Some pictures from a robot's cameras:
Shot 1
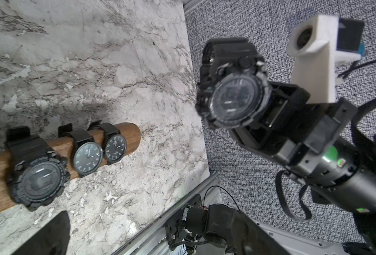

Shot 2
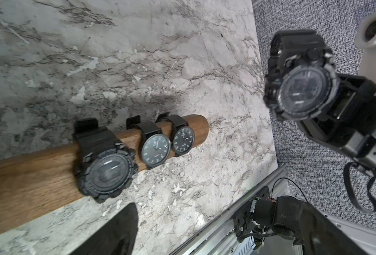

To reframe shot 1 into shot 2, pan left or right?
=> Left
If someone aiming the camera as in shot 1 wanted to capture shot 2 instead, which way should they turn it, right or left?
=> Left
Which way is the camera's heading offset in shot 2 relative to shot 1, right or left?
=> Left
